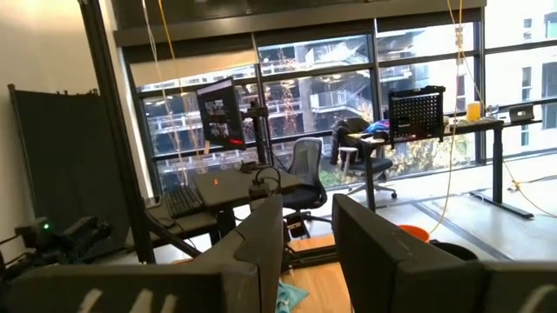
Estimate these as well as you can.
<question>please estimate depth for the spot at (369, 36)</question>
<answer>Around 3.806 m</answer>
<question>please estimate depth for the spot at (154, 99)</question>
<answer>Around 3.630 m</answer>
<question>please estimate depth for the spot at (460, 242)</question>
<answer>Around 2.403 m</answer>
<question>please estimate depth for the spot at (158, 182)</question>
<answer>Around 3.797 m</answer>
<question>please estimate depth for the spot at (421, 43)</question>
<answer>Around 3.904 m</answer>
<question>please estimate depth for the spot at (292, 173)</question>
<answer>Around 3.241 m</answer>
